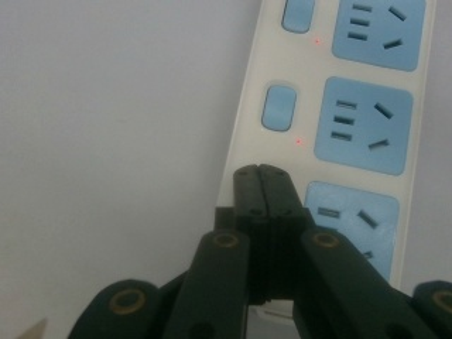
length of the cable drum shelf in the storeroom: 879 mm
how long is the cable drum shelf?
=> The cable drum shelf is 879 mm long.
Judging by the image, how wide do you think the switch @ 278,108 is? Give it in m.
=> ~0.011 m.
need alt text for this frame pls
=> A dark robot gripper over a cream power strip with blue sockets and switches on a pale surface.
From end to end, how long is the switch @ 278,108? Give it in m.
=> ~0.019 m.
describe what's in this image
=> A wrist-camera view looks past closed black gripper fingers at a cream power strip with blue outlets, blue switches and small red lights, lying on a plain greyish surface.
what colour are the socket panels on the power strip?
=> light blue
